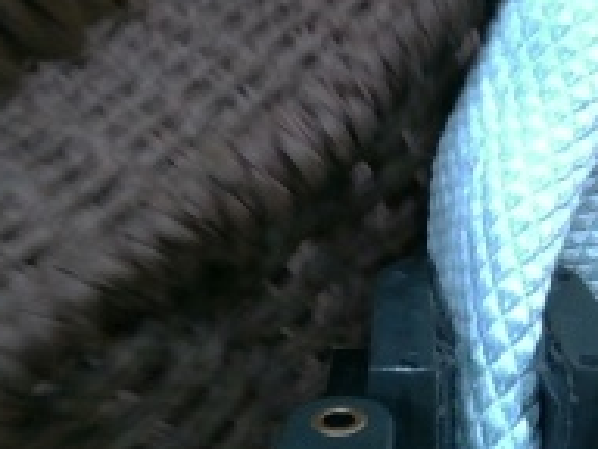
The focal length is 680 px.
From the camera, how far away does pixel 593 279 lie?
0.339 feet

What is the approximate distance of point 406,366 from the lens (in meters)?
0.07

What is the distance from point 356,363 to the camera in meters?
0.09

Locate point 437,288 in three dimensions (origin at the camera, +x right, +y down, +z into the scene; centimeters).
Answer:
(1.9, 0.9, 9.2)

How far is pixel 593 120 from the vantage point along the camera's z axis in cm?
8.4

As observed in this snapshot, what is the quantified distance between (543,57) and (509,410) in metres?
0.05

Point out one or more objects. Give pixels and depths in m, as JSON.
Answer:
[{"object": "white quilted cloth", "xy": [565, 194], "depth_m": 0.083}]

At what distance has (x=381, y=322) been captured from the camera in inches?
3.30

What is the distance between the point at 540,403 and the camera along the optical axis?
78 millimetres

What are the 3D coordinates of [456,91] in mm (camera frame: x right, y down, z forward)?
(24, -20, 102)

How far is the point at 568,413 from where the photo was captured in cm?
6.9

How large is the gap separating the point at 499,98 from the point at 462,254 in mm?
21

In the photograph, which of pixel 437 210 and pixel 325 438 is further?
pixel 437 210

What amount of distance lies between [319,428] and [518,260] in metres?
0.03

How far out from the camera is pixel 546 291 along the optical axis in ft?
0.27

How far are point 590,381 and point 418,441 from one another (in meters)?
0.02

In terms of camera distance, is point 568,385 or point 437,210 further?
point 437,210
